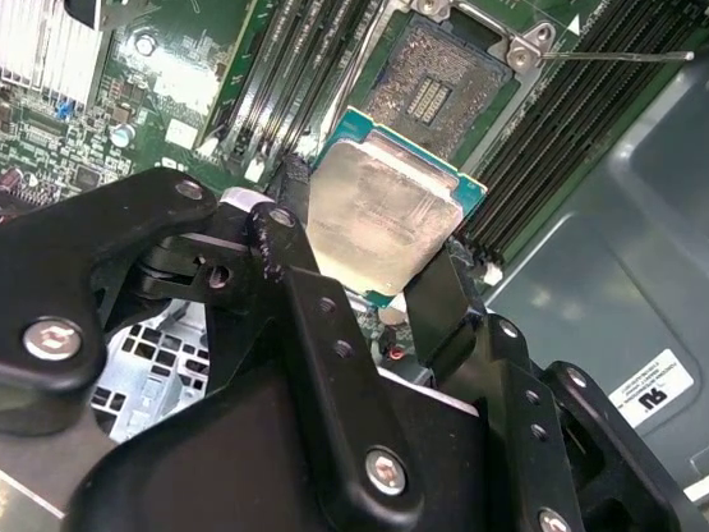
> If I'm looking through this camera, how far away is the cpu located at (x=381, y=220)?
about 14.2 cm
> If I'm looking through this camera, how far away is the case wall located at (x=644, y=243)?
about 20.9 cm
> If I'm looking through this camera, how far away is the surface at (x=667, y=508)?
about 8.8 cm
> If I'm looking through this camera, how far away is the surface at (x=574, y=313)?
about 23.1 cm
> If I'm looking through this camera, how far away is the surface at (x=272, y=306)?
about 8.9 cm
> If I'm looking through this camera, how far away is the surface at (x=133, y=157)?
about 24.3 cm
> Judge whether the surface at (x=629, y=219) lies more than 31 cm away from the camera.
no
